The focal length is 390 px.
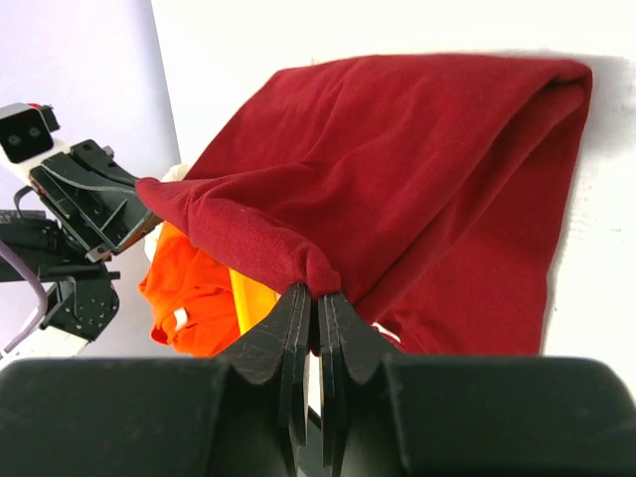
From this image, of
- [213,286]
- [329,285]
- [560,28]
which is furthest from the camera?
[213,286]

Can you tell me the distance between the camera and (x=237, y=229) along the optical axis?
6.76 inches

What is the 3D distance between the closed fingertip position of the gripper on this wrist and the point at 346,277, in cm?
1.5

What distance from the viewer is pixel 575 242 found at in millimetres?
205

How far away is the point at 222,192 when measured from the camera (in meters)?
0.20

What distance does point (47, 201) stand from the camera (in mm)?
351

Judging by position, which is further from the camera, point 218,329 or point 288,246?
point 218,329

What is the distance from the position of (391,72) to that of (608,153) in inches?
4.66

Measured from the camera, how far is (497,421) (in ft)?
0.10

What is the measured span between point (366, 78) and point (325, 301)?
0.540ft

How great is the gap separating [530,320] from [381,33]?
0.22 m

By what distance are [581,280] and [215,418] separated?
0.757ft

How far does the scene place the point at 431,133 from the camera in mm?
180

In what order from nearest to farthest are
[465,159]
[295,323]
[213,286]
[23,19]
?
[295,323]
[465,159]
[213,286]
[23,19]

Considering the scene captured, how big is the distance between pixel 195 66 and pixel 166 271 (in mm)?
312

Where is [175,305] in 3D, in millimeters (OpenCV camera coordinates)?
(-197, 96, 546)

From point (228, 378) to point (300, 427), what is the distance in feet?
0.21

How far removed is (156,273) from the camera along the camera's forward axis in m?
0.56

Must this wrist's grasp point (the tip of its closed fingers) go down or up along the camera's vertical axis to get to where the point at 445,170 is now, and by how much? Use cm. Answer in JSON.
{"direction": "up", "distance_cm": 4.7}

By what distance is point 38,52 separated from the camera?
63.9cm

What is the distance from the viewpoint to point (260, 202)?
20.0cm

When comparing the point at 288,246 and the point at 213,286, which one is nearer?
the point at 288,246

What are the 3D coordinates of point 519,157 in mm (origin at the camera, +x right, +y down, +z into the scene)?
(94, -37, 180)

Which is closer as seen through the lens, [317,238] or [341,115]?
[317,238]

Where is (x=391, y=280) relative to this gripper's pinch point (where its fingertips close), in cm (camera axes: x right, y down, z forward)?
(3.3, -0.2, 0.6)

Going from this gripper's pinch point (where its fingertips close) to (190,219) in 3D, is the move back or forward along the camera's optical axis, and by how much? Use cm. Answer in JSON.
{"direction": "forward", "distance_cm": 5.0}

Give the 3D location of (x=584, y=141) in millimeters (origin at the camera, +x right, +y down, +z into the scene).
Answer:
(132, -47, 190)
